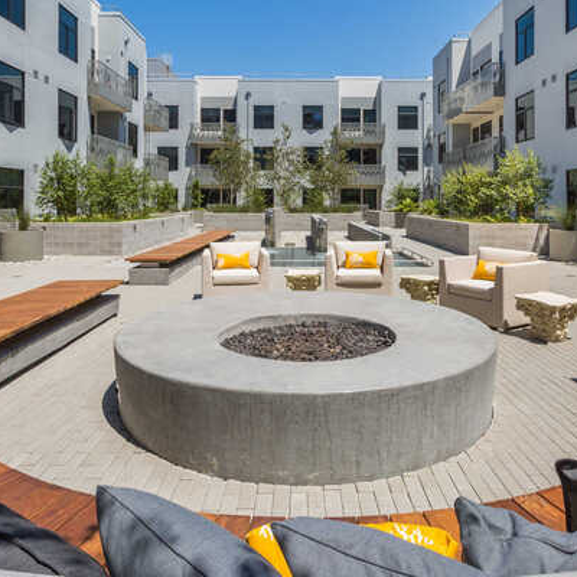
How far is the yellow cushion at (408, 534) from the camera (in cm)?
174.9
